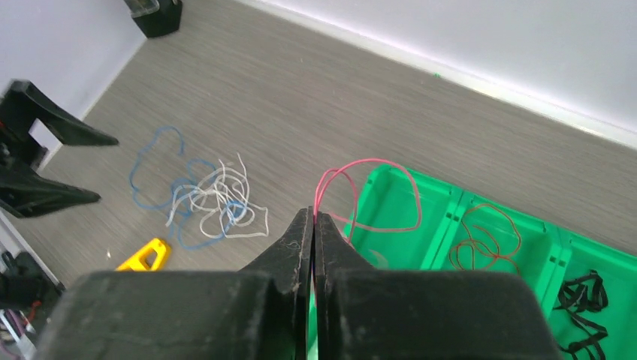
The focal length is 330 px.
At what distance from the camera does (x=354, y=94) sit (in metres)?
0.60

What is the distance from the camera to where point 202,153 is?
25.50 inches

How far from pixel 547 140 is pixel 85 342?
0.60 meters

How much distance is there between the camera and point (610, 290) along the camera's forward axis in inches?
16.04

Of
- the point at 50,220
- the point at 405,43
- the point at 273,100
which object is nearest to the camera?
the point at 405,43

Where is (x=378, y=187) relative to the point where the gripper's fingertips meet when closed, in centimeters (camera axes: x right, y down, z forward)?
(8.9, -0.7, 33.5)

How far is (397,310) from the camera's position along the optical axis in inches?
1.27

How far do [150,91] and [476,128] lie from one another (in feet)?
2.27

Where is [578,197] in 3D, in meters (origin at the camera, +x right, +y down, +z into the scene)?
(0.367, 0.023, 0.456)

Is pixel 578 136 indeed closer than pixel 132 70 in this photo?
Yes

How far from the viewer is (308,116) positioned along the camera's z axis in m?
0.61

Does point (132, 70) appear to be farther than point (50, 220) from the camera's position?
Yes

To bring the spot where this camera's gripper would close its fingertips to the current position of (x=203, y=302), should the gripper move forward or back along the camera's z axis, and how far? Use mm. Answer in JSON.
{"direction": "back", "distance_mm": 117}

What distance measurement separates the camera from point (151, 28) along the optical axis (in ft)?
2.54

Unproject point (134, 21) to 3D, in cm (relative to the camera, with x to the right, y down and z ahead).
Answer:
(-43.8, -37.8, 75.9)

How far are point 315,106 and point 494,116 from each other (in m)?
0.31

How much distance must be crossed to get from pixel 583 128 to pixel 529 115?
0.07 meters

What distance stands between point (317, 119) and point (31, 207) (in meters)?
0.43

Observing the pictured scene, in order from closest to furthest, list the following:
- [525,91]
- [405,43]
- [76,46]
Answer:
[525,91] < [405,43] < [76,46]

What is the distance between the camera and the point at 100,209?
66.8 centimetres

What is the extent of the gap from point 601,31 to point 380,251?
39.0 centimetres

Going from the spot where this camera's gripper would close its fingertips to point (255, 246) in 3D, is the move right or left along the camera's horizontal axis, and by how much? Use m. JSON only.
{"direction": "left", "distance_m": 0.109}

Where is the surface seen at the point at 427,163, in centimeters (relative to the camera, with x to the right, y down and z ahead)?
(17.3, -2.8, 52.7)

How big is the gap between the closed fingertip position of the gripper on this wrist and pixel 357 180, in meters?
0.40

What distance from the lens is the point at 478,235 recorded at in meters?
0.47

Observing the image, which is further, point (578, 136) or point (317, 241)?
point (578, 136)

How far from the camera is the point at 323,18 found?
0.67m
